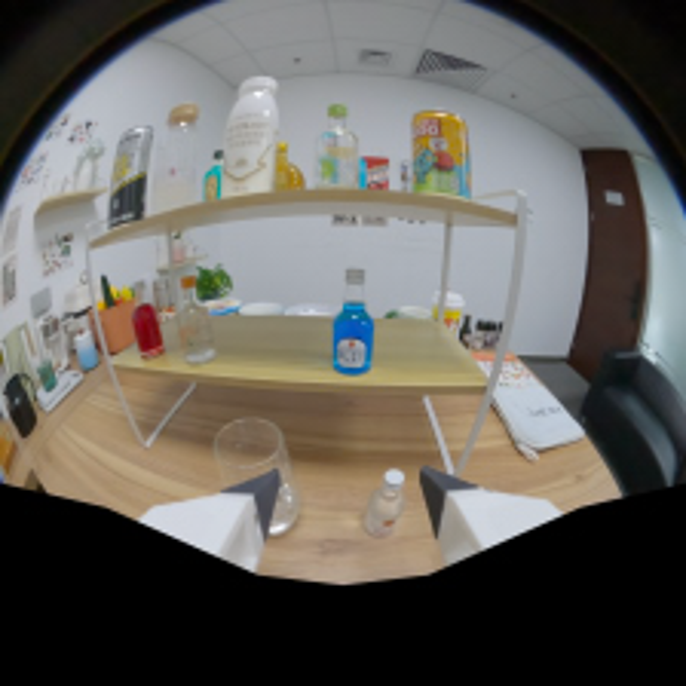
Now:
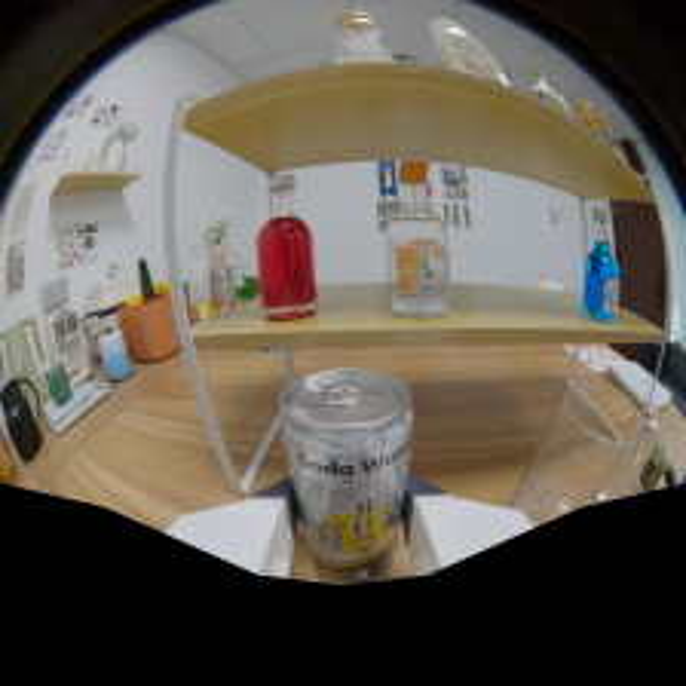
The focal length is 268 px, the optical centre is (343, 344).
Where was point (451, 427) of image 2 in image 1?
[281, 422]
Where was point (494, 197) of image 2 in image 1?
hidden
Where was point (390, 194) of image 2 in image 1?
hidden
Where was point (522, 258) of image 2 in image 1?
[477, 257]
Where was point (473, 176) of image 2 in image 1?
hidden
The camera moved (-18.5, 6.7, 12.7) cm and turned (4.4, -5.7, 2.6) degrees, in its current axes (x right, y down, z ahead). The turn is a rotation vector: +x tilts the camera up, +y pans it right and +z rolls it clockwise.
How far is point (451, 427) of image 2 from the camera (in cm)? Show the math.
Same point in image 1: (281, 422)
Lens distortion: too large to triangulate
Depth: about 29.3 cm
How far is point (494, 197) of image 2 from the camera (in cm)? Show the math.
Same point in image 1: hidden, so can't triangulate
Depth: about 156.9 cm
